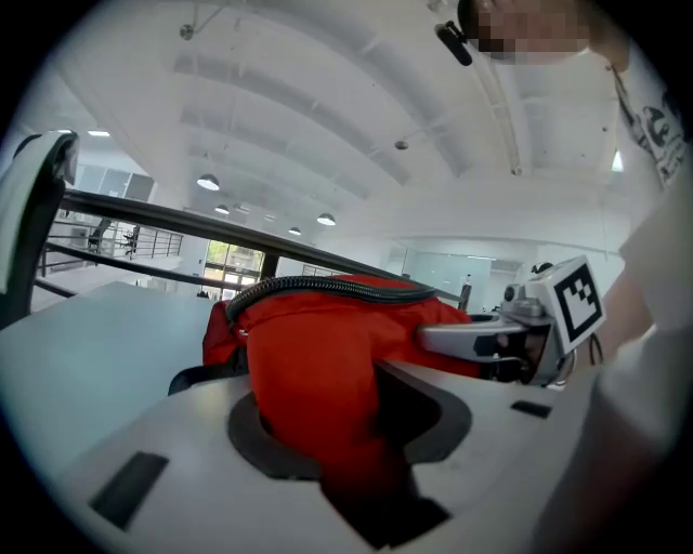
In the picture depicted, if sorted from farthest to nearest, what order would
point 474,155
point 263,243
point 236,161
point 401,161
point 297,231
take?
point 297,231, point 236,161, point 401,161, point 474,155, point 263,243

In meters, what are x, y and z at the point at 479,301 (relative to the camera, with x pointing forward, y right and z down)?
(3.934, 3.730, 0.693)

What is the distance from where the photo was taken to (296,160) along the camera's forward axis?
12.146 feet

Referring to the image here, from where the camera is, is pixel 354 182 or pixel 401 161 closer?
pixel 401 161

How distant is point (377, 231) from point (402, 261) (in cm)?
173.2

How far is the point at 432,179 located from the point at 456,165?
744mm

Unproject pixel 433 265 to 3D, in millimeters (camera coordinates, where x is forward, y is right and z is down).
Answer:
(5137, 2856, -392)

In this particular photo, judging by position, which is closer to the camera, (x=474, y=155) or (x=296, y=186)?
(x=474, y=155)

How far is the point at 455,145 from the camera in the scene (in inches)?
86.57

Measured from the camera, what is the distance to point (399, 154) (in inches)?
119.38

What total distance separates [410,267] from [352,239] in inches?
92.96

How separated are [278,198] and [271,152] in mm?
2464

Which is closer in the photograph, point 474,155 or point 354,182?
point 474,155

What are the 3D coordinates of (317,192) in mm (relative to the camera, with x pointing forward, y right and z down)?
(5353, -1099, -3028)

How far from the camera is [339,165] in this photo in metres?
3.891

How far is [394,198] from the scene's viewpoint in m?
4.225

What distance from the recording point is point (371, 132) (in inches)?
103.02

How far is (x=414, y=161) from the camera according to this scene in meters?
3.104

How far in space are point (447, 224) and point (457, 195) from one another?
2.274 ft

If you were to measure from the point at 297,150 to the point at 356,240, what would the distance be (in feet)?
10.745

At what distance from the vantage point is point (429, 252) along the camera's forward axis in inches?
208.87

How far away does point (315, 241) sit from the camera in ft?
24.718

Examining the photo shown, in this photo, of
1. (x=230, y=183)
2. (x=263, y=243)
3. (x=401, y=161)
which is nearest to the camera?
(x=263, y=243)
